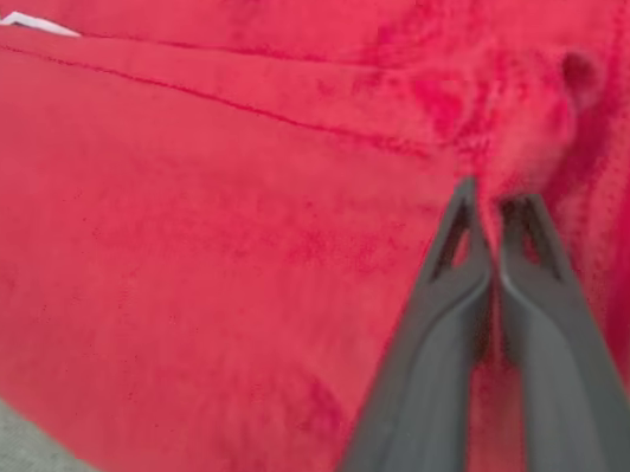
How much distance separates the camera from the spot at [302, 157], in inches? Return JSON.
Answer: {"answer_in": 4.9}
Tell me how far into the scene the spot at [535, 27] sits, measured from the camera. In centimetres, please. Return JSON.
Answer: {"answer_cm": 10.5}
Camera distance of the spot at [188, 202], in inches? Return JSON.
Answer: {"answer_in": 5.5}
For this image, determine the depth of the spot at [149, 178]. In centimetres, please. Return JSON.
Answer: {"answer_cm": 14.5}
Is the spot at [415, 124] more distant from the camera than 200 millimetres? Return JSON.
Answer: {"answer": false}
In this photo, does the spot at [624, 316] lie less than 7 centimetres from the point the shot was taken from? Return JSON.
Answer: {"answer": false}
